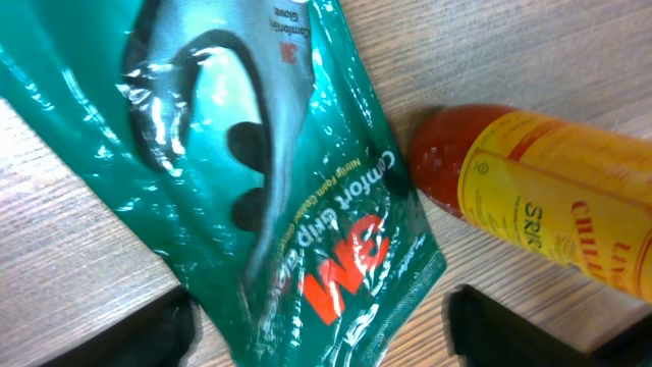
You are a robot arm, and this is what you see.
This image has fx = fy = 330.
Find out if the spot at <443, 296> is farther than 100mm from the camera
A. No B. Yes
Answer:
B. Yes
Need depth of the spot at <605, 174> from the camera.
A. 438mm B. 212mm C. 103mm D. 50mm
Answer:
C. 103mm
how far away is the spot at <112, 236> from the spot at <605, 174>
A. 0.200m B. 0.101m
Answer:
A. 0.200m
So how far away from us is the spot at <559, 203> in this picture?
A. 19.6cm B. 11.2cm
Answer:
B. 11.2cm
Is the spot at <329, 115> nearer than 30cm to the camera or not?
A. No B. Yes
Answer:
B. Yes
